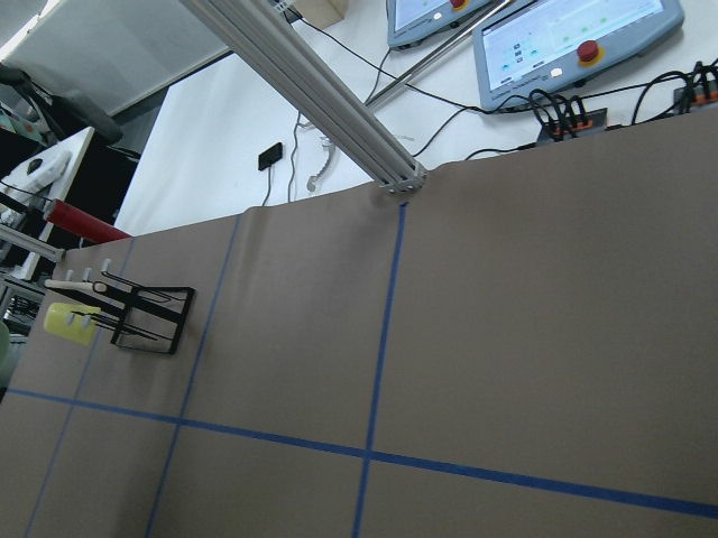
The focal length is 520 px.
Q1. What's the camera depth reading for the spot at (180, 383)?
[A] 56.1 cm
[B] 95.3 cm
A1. B

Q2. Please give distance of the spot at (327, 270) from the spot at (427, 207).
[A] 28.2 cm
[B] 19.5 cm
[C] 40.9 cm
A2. B

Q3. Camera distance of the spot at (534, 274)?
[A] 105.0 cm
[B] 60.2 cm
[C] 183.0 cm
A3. B

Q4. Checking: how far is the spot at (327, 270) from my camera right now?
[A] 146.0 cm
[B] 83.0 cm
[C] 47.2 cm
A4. B

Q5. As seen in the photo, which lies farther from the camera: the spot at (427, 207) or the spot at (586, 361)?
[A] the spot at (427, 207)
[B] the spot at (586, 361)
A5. A

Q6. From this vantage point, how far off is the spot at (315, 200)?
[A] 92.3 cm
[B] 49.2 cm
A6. A

